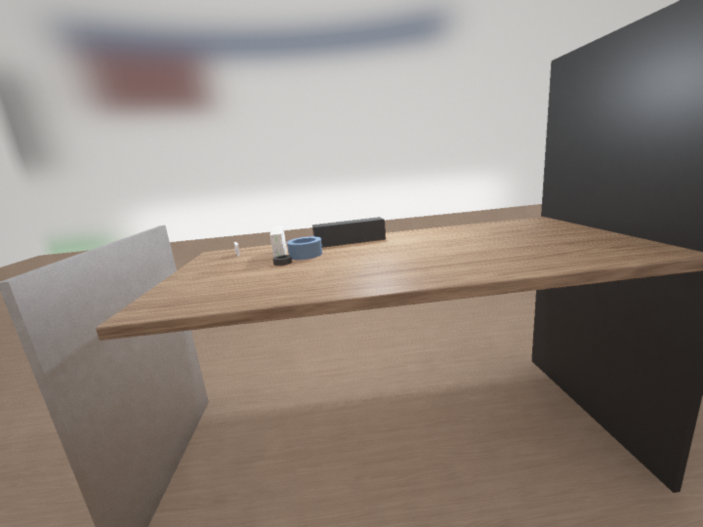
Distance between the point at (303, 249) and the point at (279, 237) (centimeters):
8 centimetres
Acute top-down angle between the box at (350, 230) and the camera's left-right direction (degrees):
10 degrees
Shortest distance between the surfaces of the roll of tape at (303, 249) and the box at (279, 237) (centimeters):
1 centimetre
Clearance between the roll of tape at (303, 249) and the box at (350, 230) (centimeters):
3 centimetres
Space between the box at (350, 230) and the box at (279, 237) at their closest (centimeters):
10 centimetres
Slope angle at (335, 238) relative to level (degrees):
90 degrees
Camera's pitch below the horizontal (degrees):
16 degrees
